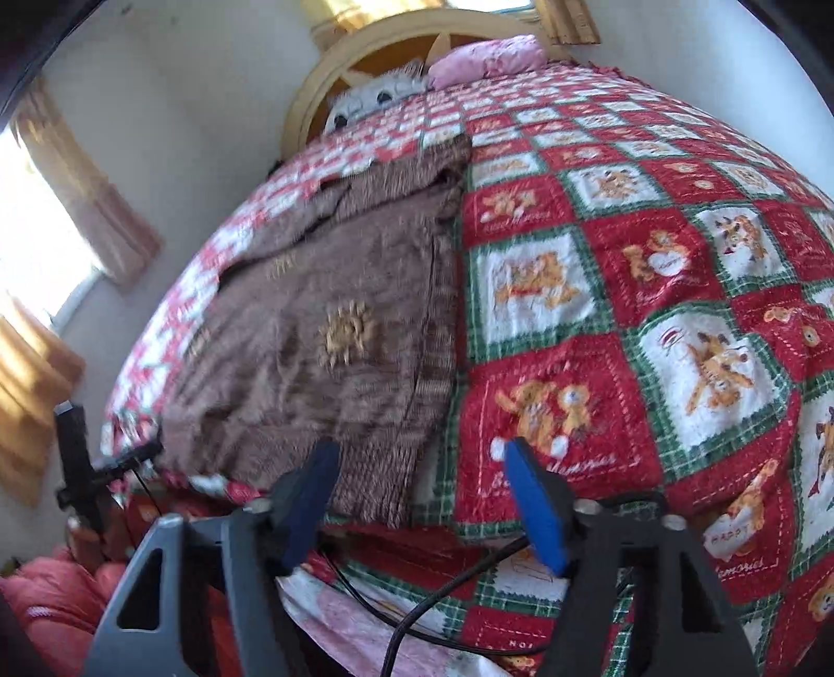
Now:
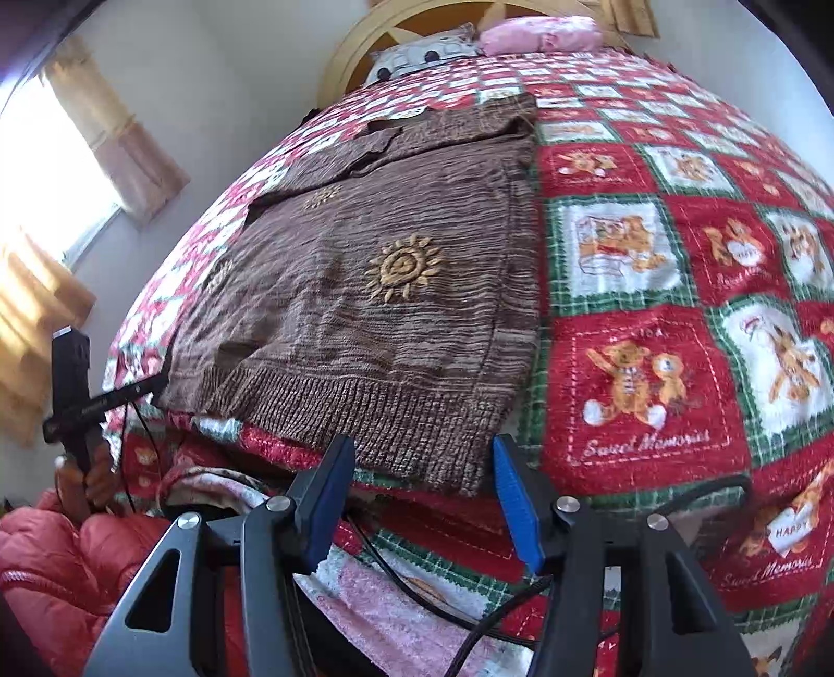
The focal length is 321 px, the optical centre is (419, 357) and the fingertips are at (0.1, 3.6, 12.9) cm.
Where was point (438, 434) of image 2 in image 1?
[370, 478]
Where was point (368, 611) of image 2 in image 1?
[344, 629]
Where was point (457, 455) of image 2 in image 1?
[383, 495]
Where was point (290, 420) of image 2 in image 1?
[263, 474]
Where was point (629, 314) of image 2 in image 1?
[539, 352]
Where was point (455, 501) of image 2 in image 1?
[396, 533]
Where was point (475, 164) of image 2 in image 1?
[406, 224]
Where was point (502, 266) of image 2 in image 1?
[424, 325]
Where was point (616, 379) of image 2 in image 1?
[521, 417]
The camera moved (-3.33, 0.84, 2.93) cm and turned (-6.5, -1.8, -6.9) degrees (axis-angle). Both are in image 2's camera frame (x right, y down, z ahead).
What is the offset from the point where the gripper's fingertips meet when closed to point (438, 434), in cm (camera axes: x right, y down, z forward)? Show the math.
In image 1: (370, 478)
Lens distortion: small
With the camera's turn undone = (370, 478) rotated by (6.5, 1.8, 6.9) degrees = (370, 432)
Parallax in x = 370 - 438 = -68 px
Pixels from centre = 370 - 419 = -49 px
Depth = (focal length * move right - pixels from centre * move ahead) / parallax = (321 * (-3.33) - (-49) * 2.93) / (-68) = (-1068.93 - (-143.57)) / (-68) = -925.36 / (-68) = 13.6 cm
Right of the camera = (x - centre x) * depth / focal length = (438 - 419) * 13.6 / 321 = 0.8 cm
Down from the camera = (y - centre y) * depth / focal length = (434 - 357) * 13.6 / 321 = 3.3 cm
From the fingertips = (right, down, depth) - fingertips = (0.8, 3.3, 13.6) - (0.1, 3.6, 12.9) = (0.7, -0.3, 0.7) cm
Is that point where the fingertips would close? maybe
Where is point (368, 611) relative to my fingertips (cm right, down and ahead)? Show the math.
In image 1: (344, 629)
Lens distortion: too large to triangulate
Depth by eye ~ 13.1 cm
Right of the camera ~ -2.7 cm
Down from the camera ~ 13.7 cm
From the fingertips = (right, down, depth) - fingertips = (-2.7, 13.7, 13.1) - (0.1, 3.6, 12.9) = (-2.8, 10.1, 0.2) cm
Is that point where the fingertips would close? no
